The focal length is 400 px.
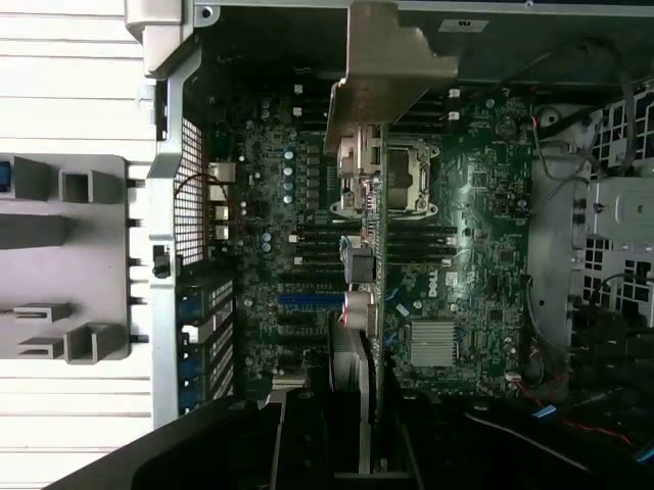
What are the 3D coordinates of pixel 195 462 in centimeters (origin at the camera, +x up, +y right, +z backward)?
(-4.6, -2.8, -8.7)

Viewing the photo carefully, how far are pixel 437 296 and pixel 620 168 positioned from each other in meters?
0.186

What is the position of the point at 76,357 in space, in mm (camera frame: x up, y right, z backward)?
(-101, -233, -372)

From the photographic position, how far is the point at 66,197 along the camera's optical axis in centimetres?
36.1

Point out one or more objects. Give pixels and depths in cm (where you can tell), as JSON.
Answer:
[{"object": "gpu", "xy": [363, 307]}, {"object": "silver end bracket", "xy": [387, 63], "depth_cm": 8.6}, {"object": "black fan block", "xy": [346, 359], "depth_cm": 13.1}]

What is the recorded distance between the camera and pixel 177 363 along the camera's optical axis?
0.804 feet

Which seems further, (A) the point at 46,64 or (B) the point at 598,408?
(A) the point at 46,64

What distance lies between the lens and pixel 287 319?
1.291 ft

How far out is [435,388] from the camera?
40.0cm

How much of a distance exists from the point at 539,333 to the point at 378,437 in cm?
35.0

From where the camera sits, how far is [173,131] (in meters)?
0.249

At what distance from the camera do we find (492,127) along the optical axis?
384mm

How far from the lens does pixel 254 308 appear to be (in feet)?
1.293

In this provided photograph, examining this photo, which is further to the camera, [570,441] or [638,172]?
[638,172]

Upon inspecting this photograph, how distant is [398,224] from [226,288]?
0.560 ft

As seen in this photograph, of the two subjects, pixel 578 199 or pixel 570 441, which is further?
pixel 578 199

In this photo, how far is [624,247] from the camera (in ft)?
1.146

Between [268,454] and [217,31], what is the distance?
0.866 ft
